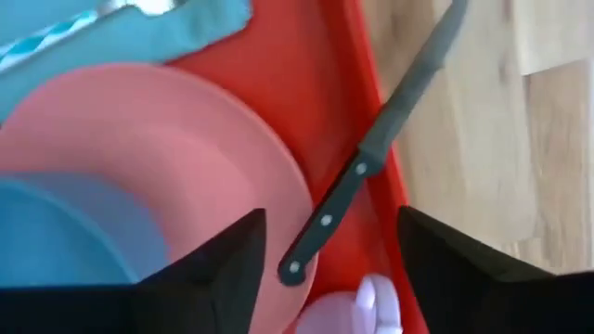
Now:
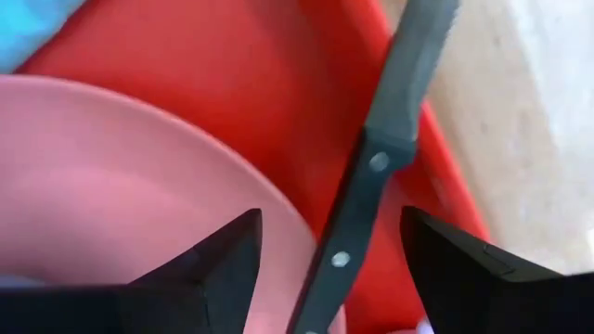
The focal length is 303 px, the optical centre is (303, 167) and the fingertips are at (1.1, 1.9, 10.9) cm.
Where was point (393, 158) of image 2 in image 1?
[369, 168]
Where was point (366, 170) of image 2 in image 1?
[353, 171]
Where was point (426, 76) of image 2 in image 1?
[396, 130]
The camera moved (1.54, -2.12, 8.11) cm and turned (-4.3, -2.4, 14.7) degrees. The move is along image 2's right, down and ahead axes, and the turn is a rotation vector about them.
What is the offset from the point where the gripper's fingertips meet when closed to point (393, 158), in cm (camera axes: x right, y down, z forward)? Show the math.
In image 1: (369, 168)
Lens distortion: small
Without the rotation = (369, 168) rotated by (4.3, 2.4, -14.7) degrees = (378, 127)
Disparity in y = 127 - 158 = -31 px
Pixels from centre = 127 - 167 = -40 px
Depth = (focal length × move down - pixels from centre × move ahead) / disparity = (303 × (-2.12) - (-40) × 8.11) / (-31) = (-642.36 - (-324.4)) / (-31) = -317.96 / (-31) = 10.3 cm
Right of the camera = (x - centre x) × depth / focal length = (393 - 303) × 10.3 / 303 = 3.1 cm
Down from the camera = (y - centre y) × depth / focal length = (158 - 167) × 10.3 / 303 = -0.3 cm
From the fingertips = (right, down, depth) - fingertips = (3.1, -0.3, 10.3) - (1.1, 1.9, 10.9) = (2.0, -2.2, -0.6) cm
Between the fingers? no
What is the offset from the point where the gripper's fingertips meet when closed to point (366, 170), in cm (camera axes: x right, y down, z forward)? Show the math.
In image 1: (353, 171)
Lens distortion: small
Without the rotation = (353, 171) rotated by (4.3, 2.4, -14.7) degrees = (363, 134)
Disparity in y = 134 - 170 = -36 px
Pixels from centre = 134 - 167 = -33 px
Depth = (focal length × move down - pixels from centre × move ahead) / disparity = (303 × (-2.12) - (-33) × 8.11) / (-36) = (-642.36 - (-267.63)) / (-36) = -374.73 / (-36) = 10.4 cm
Right of the camera = (x - centre x) × depth / focal length = (366 - 303) × 10.4 / 303 = 2.2 cm
Down from the camera = (y - centre y) × depth / focal length = (170 - 167) × 10.4 / 303 = 0.1 cm
From the fingertips = (right, down, depth) - fingertips = (2.2, 0.1, 10.4) - (1.1, 1.9, 10.9) = (1.1, -1.8, -0.5) cm
Between the fingers? no
